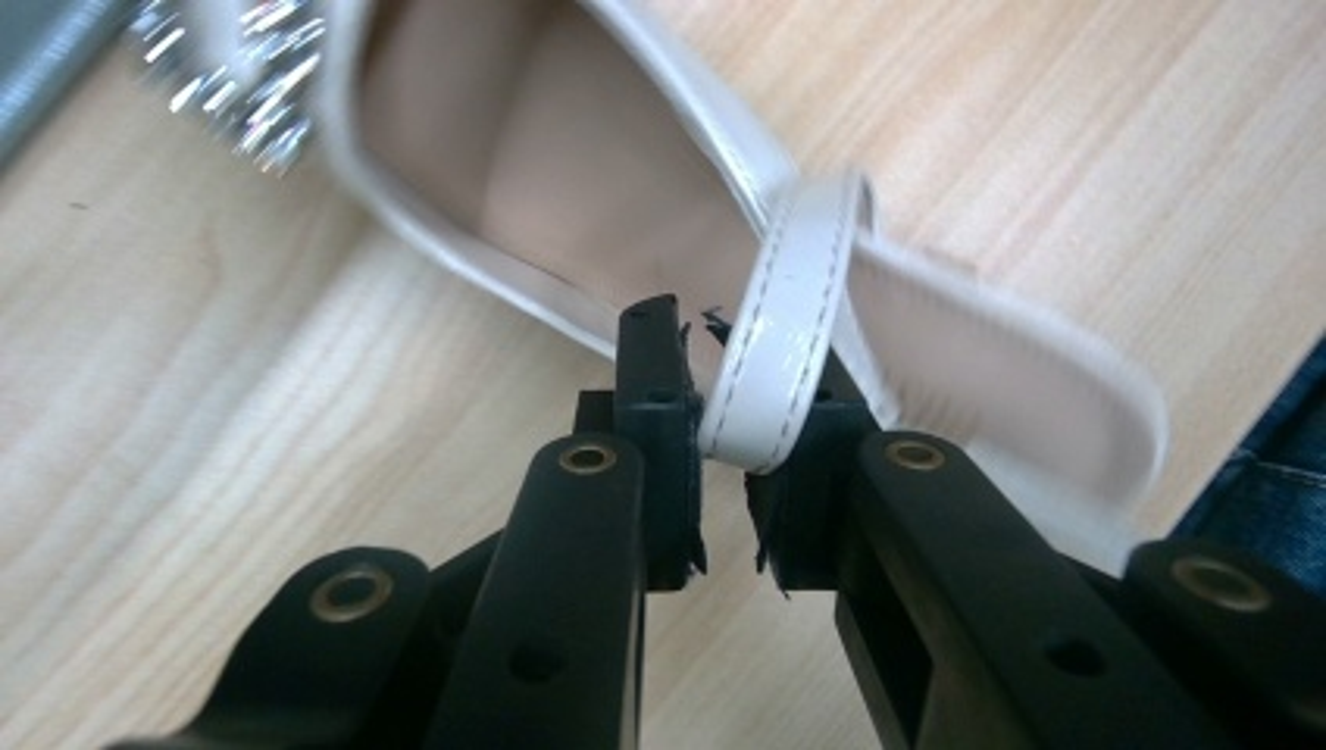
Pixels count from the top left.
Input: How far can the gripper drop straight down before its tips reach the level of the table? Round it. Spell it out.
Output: eight centimetres
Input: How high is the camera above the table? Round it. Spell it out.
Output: eighteen centimetres
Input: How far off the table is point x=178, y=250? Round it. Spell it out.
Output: zero centimetres
